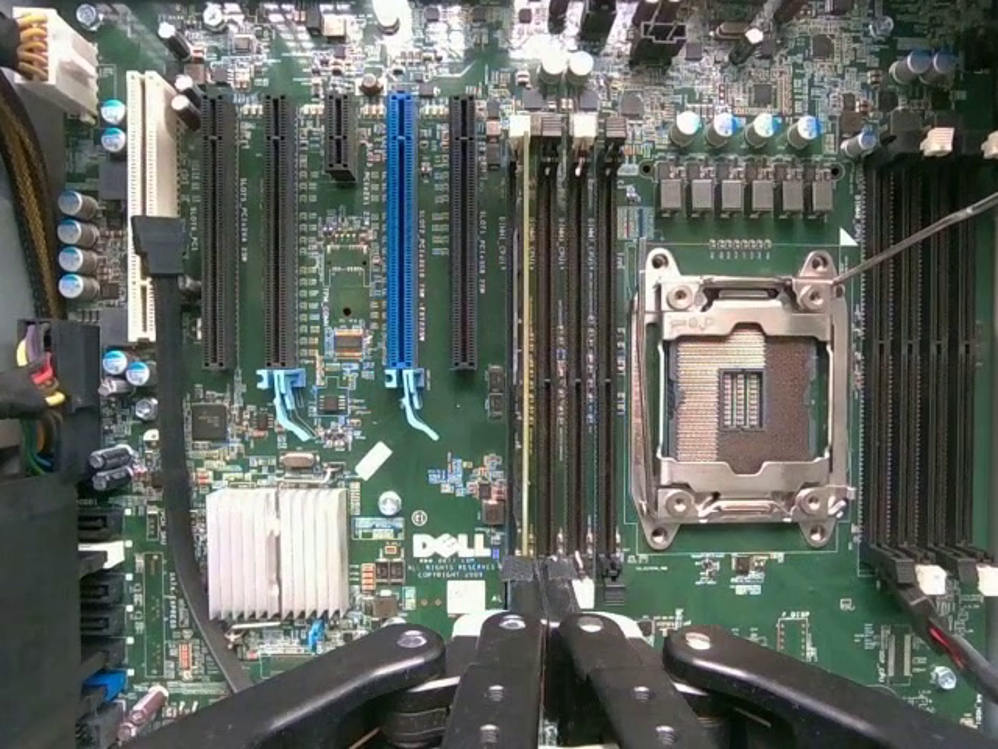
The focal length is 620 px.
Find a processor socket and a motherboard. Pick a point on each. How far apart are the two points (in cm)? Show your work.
Processor socket: pixel (739, 359), depth: about 20.9 cm
Motherboard: pixel (518, 253), depth: about 20.8 cm
Offset in the image plane: about 8.4 cm
Depth offset = 20.9 - 20.8 = 0.1 cm
Distance = sqrt(offset in the image plane^2 + depth offset^2) = sqrt(8.4^2 + 0.1^2) = 8.4 cm
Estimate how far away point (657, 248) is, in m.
0.211
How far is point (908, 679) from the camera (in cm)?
21.7
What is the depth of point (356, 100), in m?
0.208
